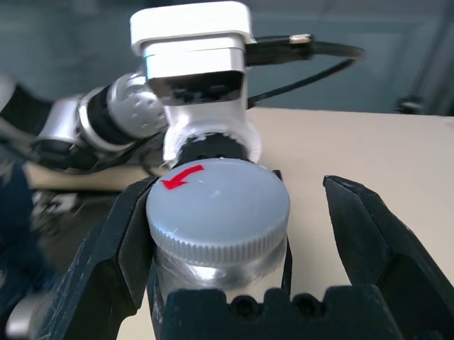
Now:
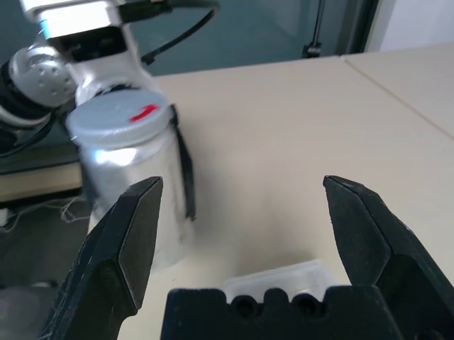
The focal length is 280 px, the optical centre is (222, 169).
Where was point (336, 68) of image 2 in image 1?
[437, 130]
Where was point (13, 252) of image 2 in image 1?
[70, 237]
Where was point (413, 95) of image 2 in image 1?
out of view
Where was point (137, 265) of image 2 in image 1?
on the gripper
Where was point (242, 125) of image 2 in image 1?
[317, 176]
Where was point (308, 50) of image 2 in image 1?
[406, 104]
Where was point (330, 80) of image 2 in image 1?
[428, 143]
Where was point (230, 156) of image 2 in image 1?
[299, 209]
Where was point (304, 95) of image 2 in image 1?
[394, 156]
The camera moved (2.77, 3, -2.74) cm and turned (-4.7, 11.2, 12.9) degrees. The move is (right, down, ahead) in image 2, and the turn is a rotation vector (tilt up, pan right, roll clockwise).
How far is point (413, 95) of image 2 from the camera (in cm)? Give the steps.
Match in image 1: out of view, so can't triangulate
Depth ≈ 63.6 cm
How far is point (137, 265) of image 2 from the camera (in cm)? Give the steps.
Match in image 1: it moves with the camera, so can't triangulate
Depth ≈ 9.4 cm
